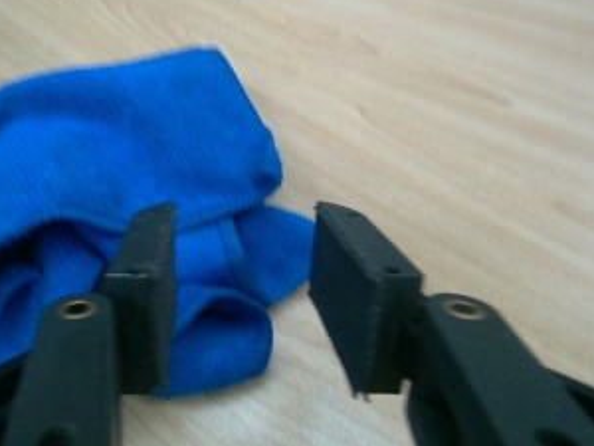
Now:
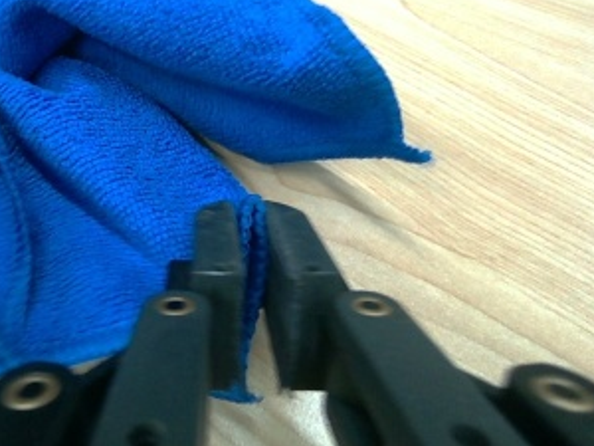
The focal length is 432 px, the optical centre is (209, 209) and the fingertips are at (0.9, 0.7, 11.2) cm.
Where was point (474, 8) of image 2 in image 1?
[422, 117]
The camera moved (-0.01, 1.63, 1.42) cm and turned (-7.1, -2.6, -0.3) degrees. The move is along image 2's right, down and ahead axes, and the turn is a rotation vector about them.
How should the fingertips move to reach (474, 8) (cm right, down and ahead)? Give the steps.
In image 1: (422, 117)
Lens distortion: small
Without the rotation = (422, 117) rotated by (7.1, 2.6, 0.3) degrees = (456, 57)
Disparity in y = 57 - 8 = 49 px
Pixels from centre = 57 - 209 = -152 px
Depth = (focal length * move down - pixels from centre * move ahead) / disparity = (432 * 1.63 - (-152) * 1.42) / 49 = (704.16 - (-215.84)) / 49 = 920 / 49 = 18.8 cm
Right of the camera ≈ 11.7 cm
Down from the camera ≈ -8.8 cm
From the fingertips = (right, down, depth) - fingertips = (11.7, -8.8, 18.8) - (0.9, 0.7, 11.2) = (10.8, -9.5, 7.6) cm
Would the fingertips close on that exact spot? no
